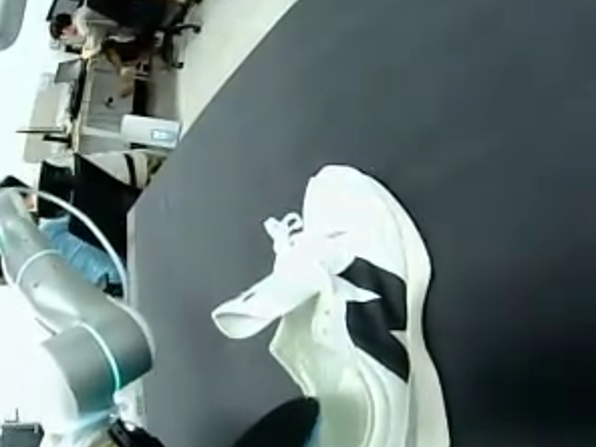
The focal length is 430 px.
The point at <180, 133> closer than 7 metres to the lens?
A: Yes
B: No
A

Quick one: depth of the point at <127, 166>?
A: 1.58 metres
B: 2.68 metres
B

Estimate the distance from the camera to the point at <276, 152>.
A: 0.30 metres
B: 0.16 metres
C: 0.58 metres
C

